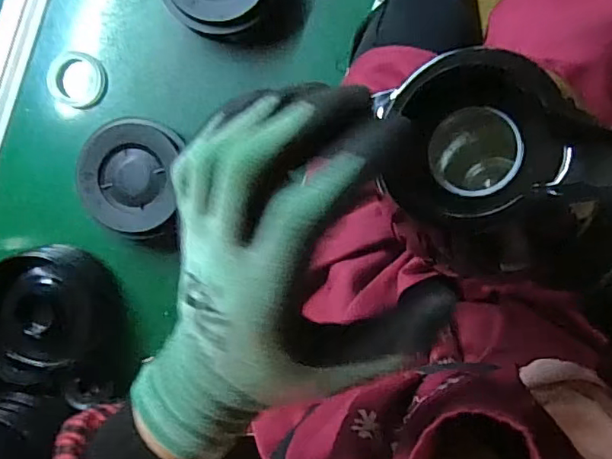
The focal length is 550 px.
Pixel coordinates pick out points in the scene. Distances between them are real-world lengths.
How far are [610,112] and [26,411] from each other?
2.093 feet

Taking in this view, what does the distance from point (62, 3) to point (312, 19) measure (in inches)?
10.16

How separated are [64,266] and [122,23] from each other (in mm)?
256

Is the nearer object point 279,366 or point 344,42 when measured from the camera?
point 279,366

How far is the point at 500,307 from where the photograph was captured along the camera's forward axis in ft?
1.49

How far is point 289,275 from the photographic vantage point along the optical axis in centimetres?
20.5

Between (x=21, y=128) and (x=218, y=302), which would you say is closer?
(x=218, y=302)

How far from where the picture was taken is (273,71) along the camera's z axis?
23.25 inches

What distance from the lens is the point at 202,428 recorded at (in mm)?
258

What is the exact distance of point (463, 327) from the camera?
0.45 metres

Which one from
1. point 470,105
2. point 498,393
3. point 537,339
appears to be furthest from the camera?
point 537,339

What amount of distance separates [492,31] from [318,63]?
6.98 inches

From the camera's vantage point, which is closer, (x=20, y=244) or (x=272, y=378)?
(x=272, y=378)

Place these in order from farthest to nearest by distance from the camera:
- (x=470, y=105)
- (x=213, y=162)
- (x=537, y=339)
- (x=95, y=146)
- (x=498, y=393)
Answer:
(x=95, y=146), (x=537, y=339), (x=498, y=393), (x=470, y=105), (x=213, y=162)

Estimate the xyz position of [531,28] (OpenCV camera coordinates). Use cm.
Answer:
(18.9, -16.7, 46.4)

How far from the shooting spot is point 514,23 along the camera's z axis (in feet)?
1.56

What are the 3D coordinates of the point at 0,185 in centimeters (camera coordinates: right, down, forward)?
(-33.7, -4.7, 61.9)

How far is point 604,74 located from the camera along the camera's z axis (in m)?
0.46

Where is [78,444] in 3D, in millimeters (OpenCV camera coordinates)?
(-120, 115, 288)

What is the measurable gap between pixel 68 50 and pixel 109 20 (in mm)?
52

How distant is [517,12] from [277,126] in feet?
1.18

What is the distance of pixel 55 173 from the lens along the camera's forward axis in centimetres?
65.7

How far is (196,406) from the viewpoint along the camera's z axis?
25.5cm
